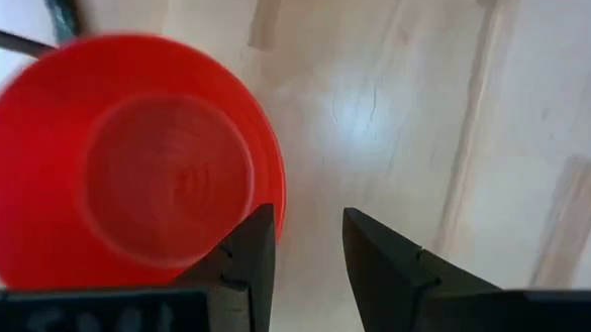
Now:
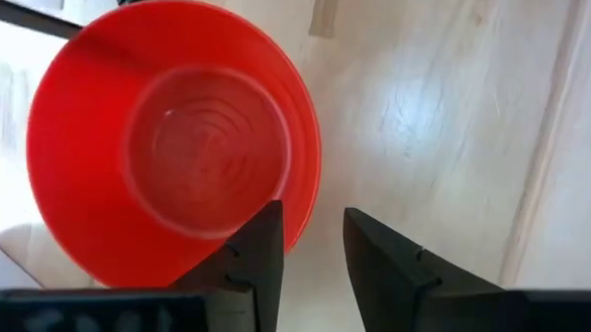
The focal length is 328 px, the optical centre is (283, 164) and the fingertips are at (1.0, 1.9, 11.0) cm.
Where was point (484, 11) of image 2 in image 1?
[410, 29]
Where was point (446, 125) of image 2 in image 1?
[379, 134]
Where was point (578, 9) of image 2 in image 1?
[489, 27]
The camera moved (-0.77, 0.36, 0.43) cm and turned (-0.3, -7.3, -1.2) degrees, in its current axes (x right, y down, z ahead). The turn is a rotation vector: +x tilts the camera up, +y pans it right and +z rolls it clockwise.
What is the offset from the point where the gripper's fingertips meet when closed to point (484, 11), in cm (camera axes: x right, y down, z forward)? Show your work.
Same point in image 1: (410, 29)
Lens distortion: small
With the camera's turn undone = (410, 29) rotated by (0.3, 7.3, 1.2) degrees = (464, 22)
Disparity in x = 464 - 484 = -20 px
Pixels from centre = 464 - 283 = 181 px
Depth = (focal length * move right - pixels from centre * move ahead) / disparity = (328 * (-0.77) - 181 * 0.43) / (-20) = (-252.56 - 77.83) / (-20) = -330.39 / (-20) = 16.5 cm
Right of the camera = (x - centre x) * depth / focal length = (484 - 283) * 16.5 / 328 = 10.1 cm
Down from the camera = (y - centre y) * depth / focal length = (11 - 164) * 16.5 / 328 = -7.7 cm
Offset = (right, down, depth) - fingertips = (10.1, -7.7, 16.5) - (1.0, 1.9, 11.0) = (9.1, -9.6, 5.5) cm
Between the fingers? no
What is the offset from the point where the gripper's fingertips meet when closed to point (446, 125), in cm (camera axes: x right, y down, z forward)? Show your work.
Same point in image 1: (379, 134)
Lens distortion: small
With the camera's turn undone = (379, 134) rotated by (0.3, 7.3, 1.2) degrees = (427, 133)
Disparity in x = 427 - 446 = -19 px
Pixels from centre = 427 - 283 = 144 px
Depth = (focal length * move right - pixels from centre * move ahead) / disparity = (328 * (-0.77) - 144 * 0.43) / (-19) = (-252.56 - 61.92) / (-19) = -314.48 / (-19) = 16.6 cm
Right of the camera = (x - centre x) * depth / focal length = (446 - 283) * 16.6 / 328 = 8.2 cm
Down from the camera = (y - centre y) * depth / focal length = (125 - 164) * 16.6 / 328 = -2.0 cm
Offset = (right, down, depth) - fingertips = (8.2, -2.0, 16.6) - (1.0, 1.9, 11.0) = (7.2, -3.9, 5.6) cm
Between the fingers? no
